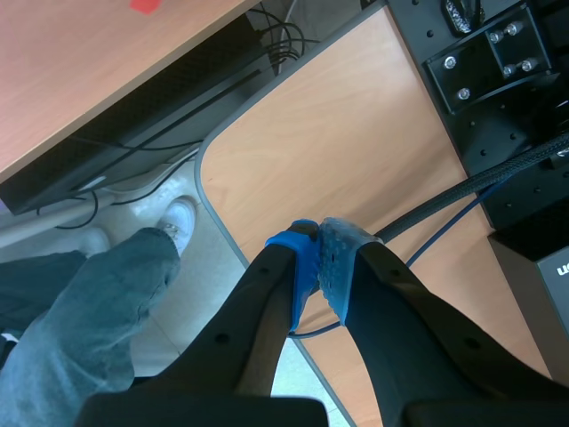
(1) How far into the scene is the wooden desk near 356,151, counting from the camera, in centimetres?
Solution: 34.5 centimetres
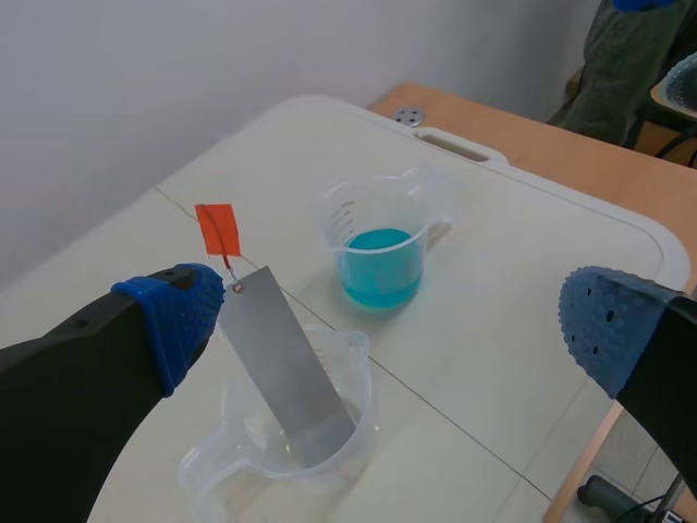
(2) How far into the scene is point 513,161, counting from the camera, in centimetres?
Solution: 81.2 centimetres
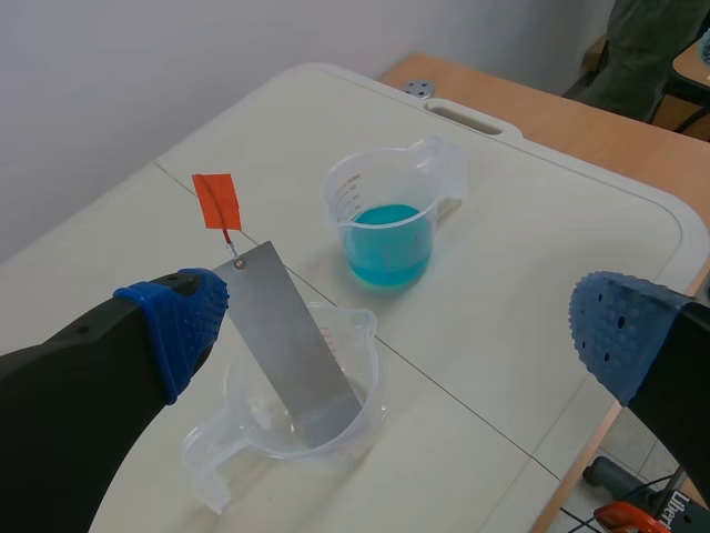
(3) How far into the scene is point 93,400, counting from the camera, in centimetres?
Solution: 7.4 centimetres
